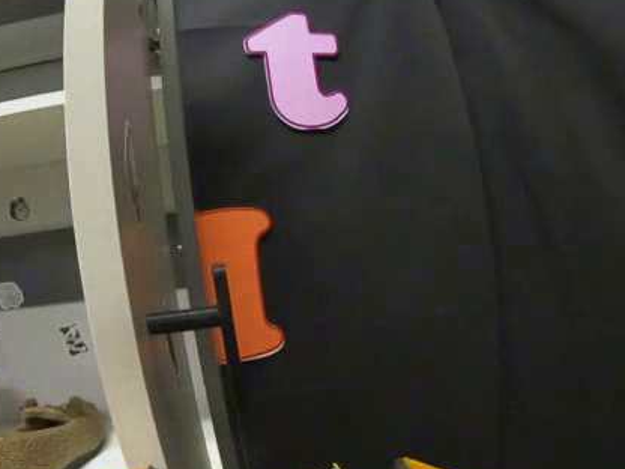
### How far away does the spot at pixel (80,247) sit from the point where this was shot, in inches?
About 5.9 inches.

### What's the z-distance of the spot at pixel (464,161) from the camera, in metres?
About 0.954 metres.

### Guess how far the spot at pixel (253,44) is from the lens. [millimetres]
About 877 millimetres.

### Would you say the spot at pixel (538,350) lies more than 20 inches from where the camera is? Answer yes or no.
Yes.

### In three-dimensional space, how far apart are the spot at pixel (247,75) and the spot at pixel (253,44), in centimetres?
About 8.2 centimetres.

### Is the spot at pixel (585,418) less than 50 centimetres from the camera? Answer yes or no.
No.

